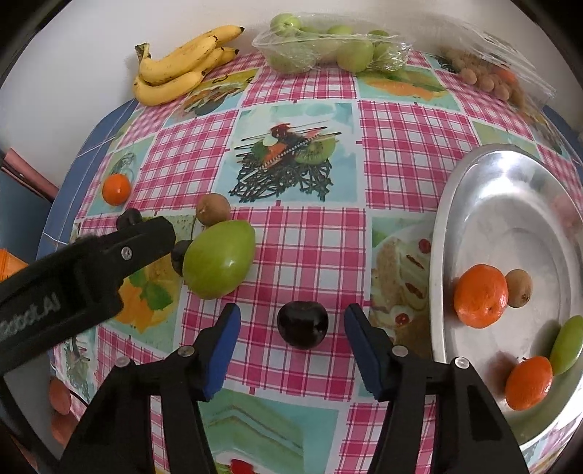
If the dark cherry @ (302, 321) and the small brown fruit @ (213, 208) swapped places, would the dark cherry @ (302, 321) end up farther left in the picture?
yes
If the image is revealed gradually from the bottom up, which of the dark cherry @ (302, 321) or the small brown fruit @ (213, 208) appears last?
the small brown fruit
Suppose the small brown fruit @ (213, 208) and the dark cherry @ (302, 321) switched positions. On which side of the dark cherry @ (302, 321) would the small brown fruit @ (213, 208) then be, right or left?
right
